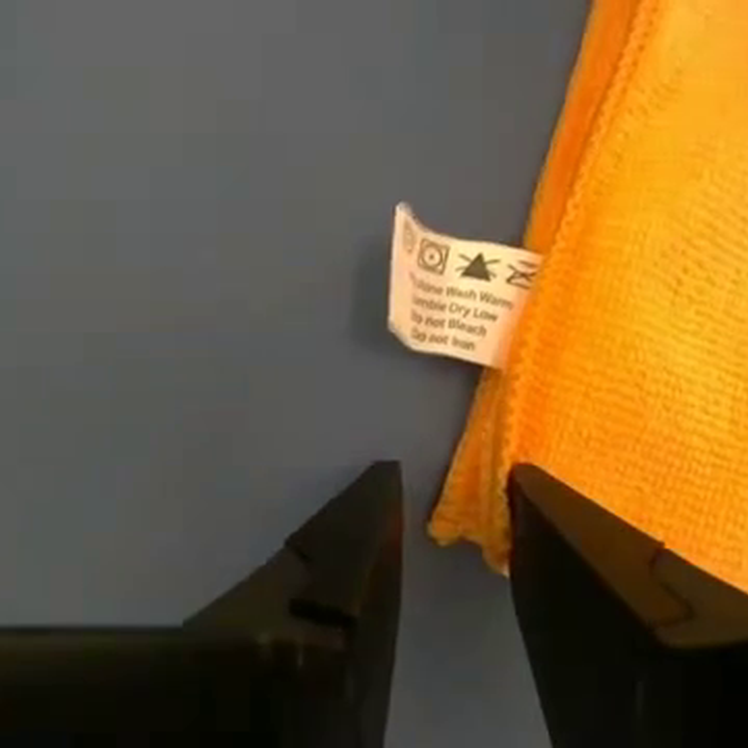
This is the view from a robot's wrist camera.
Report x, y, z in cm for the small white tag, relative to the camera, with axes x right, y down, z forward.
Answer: (1.4, -1.7, 11.8)
